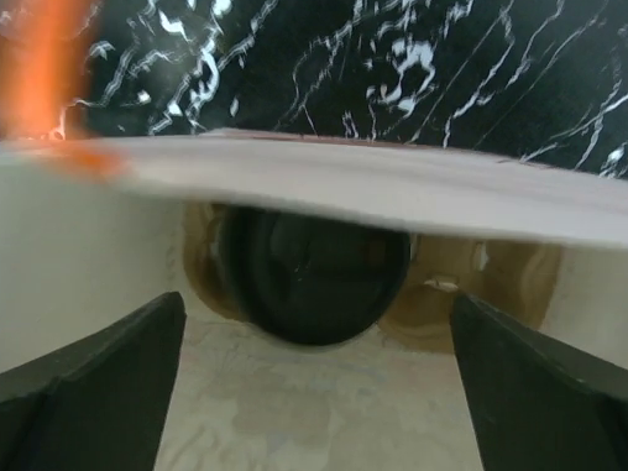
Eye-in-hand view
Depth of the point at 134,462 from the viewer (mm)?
109 mm
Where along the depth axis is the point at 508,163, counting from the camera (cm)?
29.0 cm
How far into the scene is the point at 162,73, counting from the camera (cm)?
30.8 cm
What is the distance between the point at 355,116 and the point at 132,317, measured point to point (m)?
0.218 m
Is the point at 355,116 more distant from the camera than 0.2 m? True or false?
true
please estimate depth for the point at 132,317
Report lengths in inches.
4.7 in
